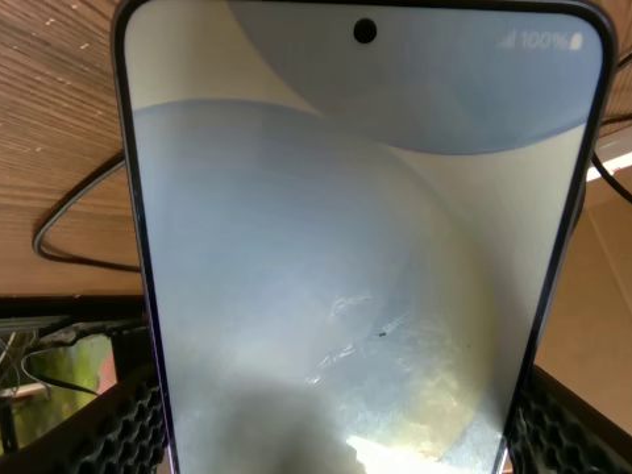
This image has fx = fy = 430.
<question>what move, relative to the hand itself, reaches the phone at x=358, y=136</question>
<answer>0.6 centimeters to the right, 5.6 centimeters up and 0.0 centimeters back</answer>
